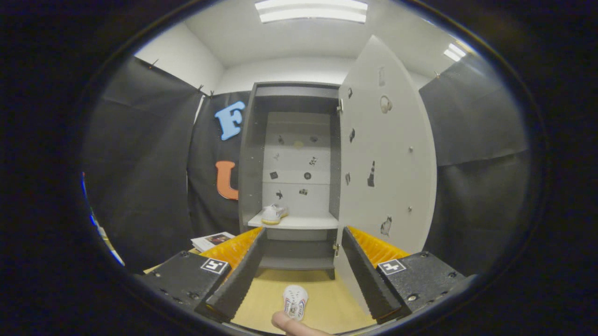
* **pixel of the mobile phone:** not found
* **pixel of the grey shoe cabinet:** [250, 154]
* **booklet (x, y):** [213, 240]
